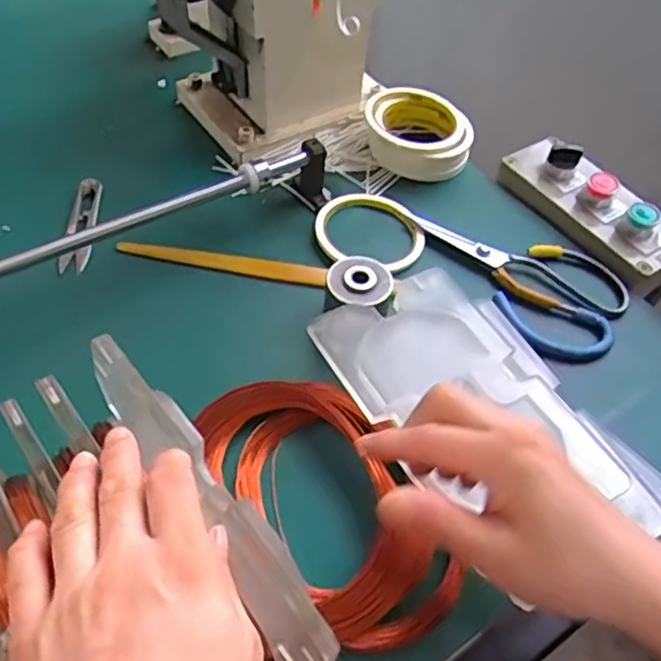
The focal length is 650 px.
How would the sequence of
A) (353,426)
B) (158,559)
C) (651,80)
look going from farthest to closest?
(651,80) > (353,426) > (158,559)

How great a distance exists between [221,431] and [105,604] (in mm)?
208

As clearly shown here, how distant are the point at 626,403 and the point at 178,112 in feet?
1.604

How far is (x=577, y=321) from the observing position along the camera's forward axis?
52.0cm

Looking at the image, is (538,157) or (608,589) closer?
(608,589)

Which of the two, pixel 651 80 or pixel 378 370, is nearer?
pixel 378 370

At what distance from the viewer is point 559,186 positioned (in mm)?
601

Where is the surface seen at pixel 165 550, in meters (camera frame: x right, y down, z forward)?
(-0.057, 0.076, 0.224)

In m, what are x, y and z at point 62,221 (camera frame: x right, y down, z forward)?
(-0.224, -0.091, 0.543)

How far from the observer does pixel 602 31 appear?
1.035 metres

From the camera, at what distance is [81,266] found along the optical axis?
515 millimetres

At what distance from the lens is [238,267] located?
20.45 inches

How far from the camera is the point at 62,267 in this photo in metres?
0.511

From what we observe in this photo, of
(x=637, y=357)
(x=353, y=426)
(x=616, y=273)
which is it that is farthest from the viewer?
(x=616, y=273)

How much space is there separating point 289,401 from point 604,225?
13.12 inches

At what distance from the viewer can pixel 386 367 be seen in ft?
1.394

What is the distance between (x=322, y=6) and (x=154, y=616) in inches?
19.40

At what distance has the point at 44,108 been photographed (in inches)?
25.25

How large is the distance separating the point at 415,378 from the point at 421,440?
0.146m

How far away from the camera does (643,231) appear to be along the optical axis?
0.557 metres

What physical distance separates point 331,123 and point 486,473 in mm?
454

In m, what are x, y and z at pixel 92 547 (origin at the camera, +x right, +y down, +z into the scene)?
(-0.087, 0.079, 0.236)

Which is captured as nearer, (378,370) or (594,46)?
(378,370)
